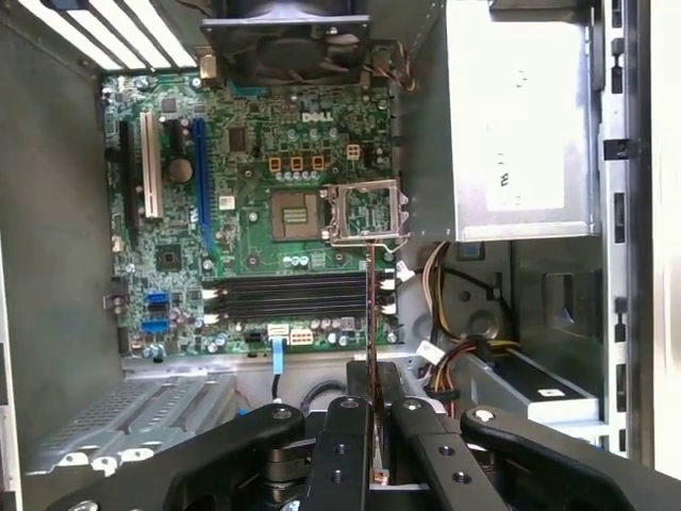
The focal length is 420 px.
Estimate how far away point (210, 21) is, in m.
0.217
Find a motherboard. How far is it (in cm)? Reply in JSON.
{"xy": [251, 196], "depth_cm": 36.4}
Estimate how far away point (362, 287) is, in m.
0.365
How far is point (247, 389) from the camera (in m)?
0.387
